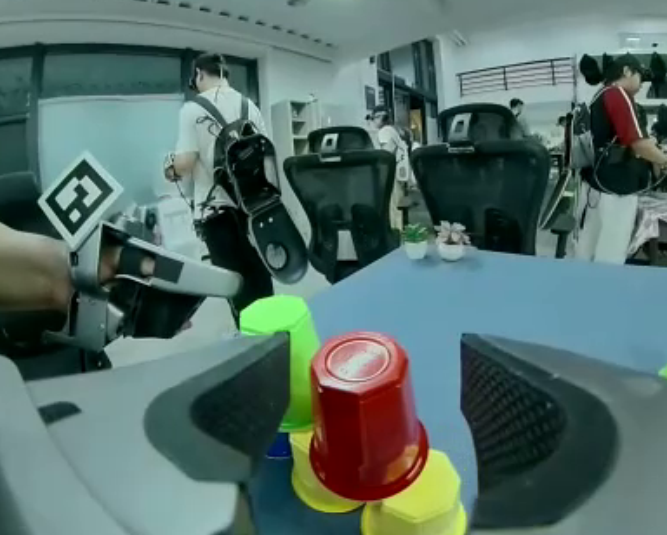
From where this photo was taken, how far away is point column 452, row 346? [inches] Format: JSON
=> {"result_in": 13.5}
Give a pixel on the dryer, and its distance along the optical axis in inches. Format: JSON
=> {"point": null, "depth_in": null}
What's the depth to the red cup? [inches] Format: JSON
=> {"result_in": 3.7}
